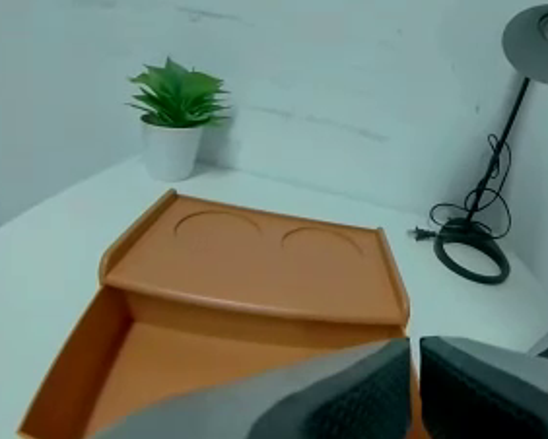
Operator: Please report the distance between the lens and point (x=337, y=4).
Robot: 46.0 cm.
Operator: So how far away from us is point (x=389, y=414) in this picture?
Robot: 8.5 cm.
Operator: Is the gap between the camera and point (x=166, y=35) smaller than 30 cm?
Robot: No.
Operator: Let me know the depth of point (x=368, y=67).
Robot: 49.1 cm.
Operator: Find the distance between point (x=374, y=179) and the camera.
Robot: 58.1 cm.
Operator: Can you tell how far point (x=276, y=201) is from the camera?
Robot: 55.4 cm.
